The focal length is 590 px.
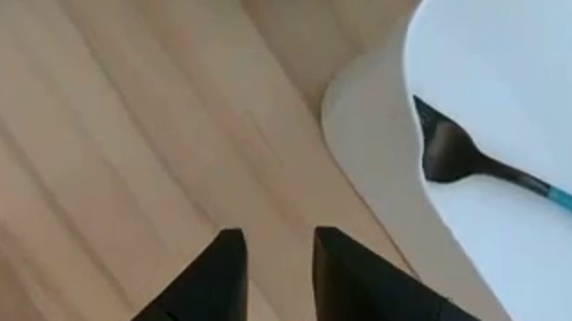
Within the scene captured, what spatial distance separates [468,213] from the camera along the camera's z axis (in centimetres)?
22.7

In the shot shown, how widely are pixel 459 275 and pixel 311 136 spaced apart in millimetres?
70

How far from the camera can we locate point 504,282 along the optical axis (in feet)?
0.75

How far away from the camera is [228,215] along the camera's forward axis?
206 mm

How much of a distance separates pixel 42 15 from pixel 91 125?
41mm

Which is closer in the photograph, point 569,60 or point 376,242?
point 376,242

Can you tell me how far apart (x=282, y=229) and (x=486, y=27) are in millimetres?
112

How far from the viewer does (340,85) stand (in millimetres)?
201

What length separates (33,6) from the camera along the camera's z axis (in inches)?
7.48

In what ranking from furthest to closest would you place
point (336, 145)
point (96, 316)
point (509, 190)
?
point (509, 190), point (336, 145), point (96, 316)

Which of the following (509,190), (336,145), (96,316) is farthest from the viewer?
(509,190)

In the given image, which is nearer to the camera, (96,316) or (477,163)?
(96,316)

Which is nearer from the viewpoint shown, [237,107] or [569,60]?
[237,107]

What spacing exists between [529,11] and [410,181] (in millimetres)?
116

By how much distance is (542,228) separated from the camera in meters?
0.24

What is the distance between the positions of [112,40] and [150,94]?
0.075ft

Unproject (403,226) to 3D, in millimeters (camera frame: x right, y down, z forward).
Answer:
(39, 22, 202)

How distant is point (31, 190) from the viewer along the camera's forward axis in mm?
186

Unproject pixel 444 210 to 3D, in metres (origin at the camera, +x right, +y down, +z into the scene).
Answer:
(0.058, 0.018, 0.224)

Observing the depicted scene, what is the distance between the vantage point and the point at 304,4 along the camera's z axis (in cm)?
21.9

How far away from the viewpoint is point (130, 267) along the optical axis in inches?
7.66

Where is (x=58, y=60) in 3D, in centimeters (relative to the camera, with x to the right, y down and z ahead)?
(-7.8, -3.4, 19.1)
